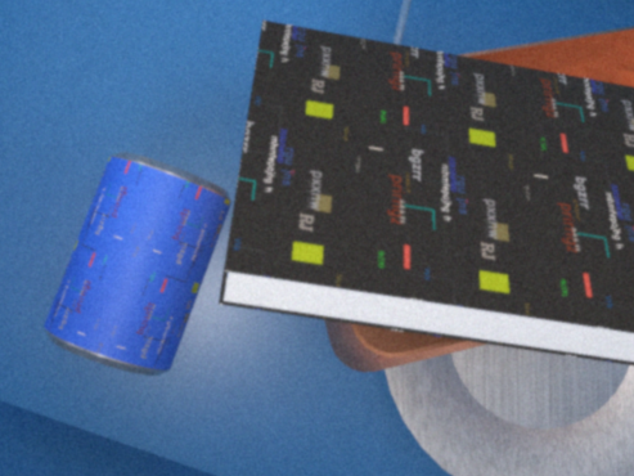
distance the can near (138, 265) and the book near (464, 202)
(in centimetres) Answer: 17.1cm.
Report the depth value at the can near (138, 265). (in centimetres) Answer: 38.9cm.
Estimate the true distance between point (529, 475) and point (353, 156). (in centimetres) Answer: 25.1cm.
what is distance of point (291, 97) to the camera
(in centimetres) Answer: 34.7cm.
camera to the book near (464, 202) distance pls
(in centimetres) Answer: 33.3cm.
Compute the depth of point (286, 32) in camera coordinates. (in centimetres) Answer: 36.9cm.
Measure the straight-line distance from point (289, 407) to point (296, 398). (in centimetres) Answer: 0.7cm.
